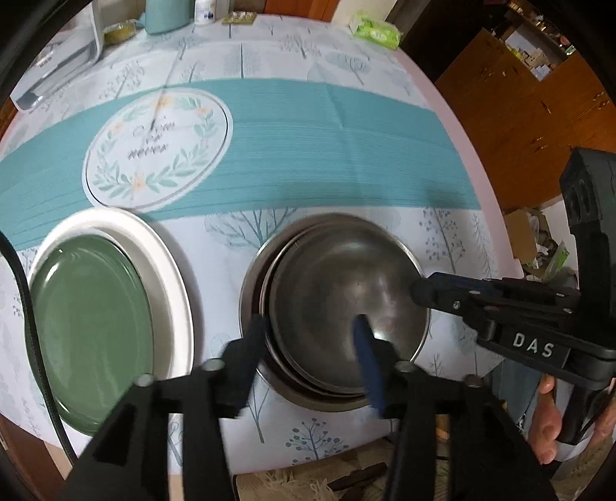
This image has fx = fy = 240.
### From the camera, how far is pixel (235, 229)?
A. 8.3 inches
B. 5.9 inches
A. 8.3 inches

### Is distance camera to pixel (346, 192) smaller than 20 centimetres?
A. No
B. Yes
A. No

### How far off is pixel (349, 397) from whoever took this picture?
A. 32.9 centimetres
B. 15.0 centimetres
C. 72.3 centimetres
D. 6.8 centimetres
B. 15.0 centimetres

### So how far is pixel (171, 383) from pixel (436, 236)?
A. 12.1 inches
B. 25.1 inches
A. 12.1 inches

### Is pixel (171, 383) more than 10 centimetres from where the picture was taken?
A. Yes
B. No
B. No

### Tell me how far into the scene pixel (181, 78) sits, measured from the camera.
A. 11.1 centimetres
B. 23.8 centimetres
B. 23.8 centimetres

